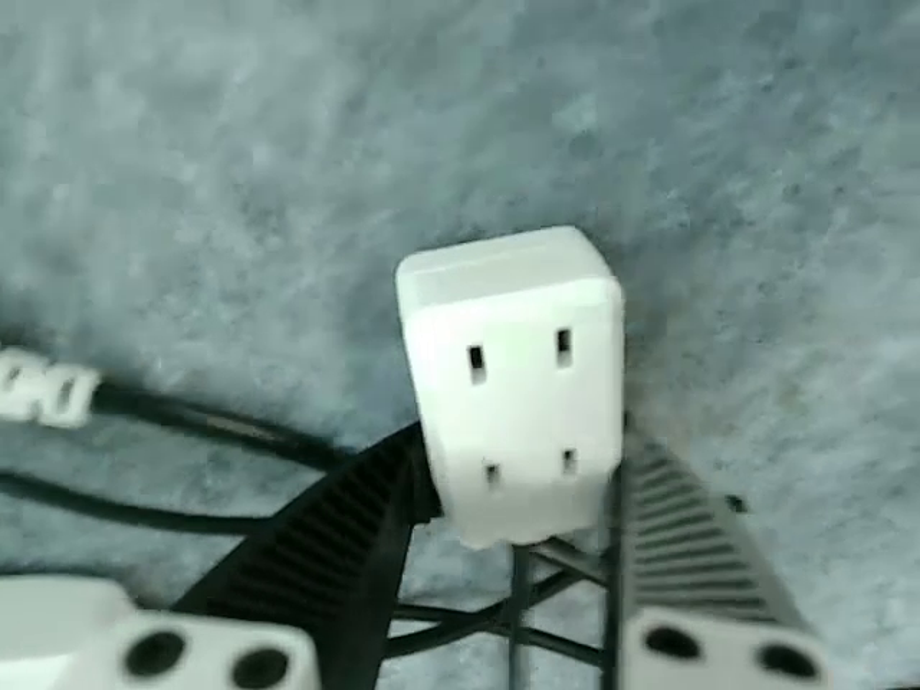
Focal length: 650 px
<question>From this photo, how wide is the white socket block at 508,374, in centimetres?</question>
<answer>3.0 cm</answer>
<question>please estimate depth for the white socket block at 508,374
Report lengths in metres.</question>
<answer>0.090 m</answer>
